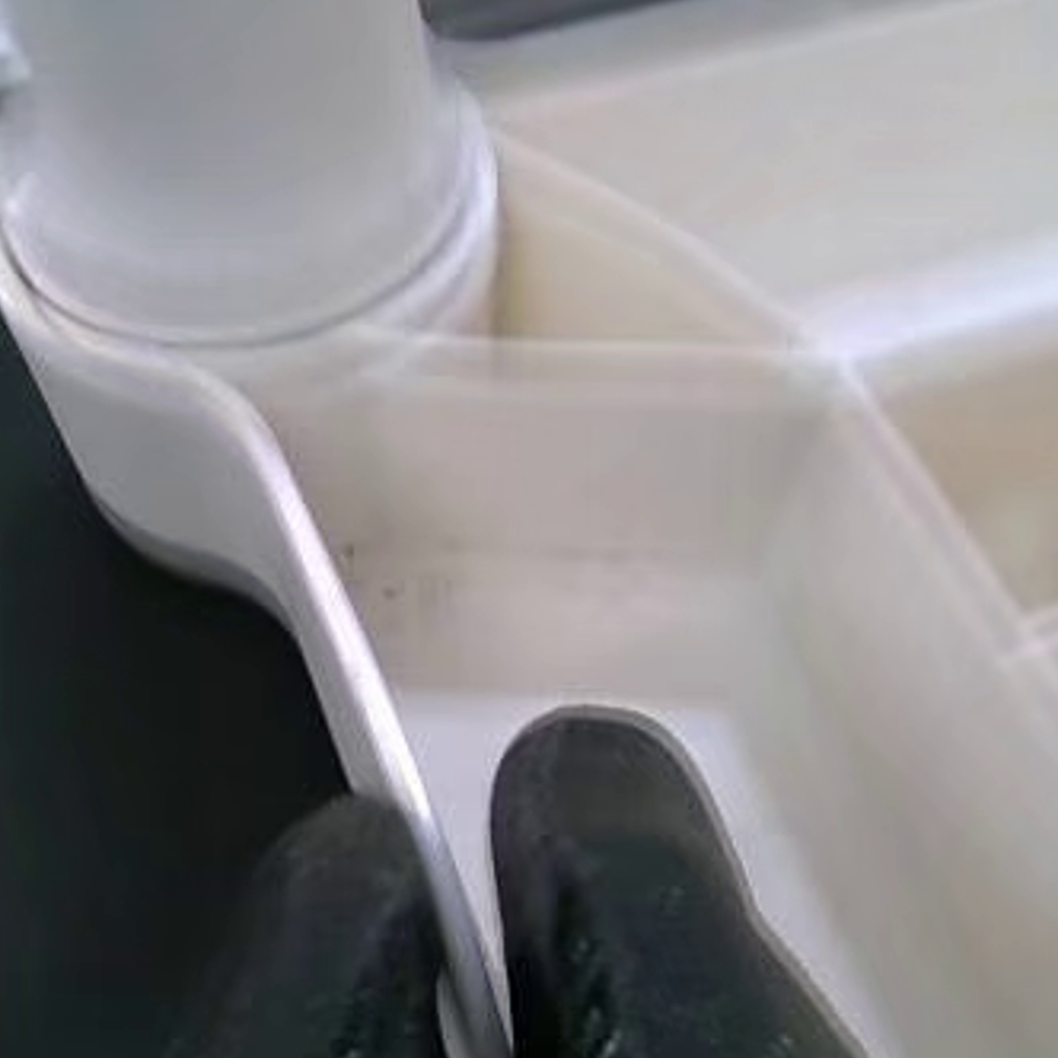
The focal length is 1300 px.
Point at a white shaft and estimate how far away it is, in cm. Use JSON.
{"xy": [250, 157], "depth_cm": 12.8}
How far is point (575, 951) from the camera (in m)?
0.068
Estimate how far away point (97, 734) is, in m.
0.155
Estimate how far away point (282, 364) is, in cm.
14.1
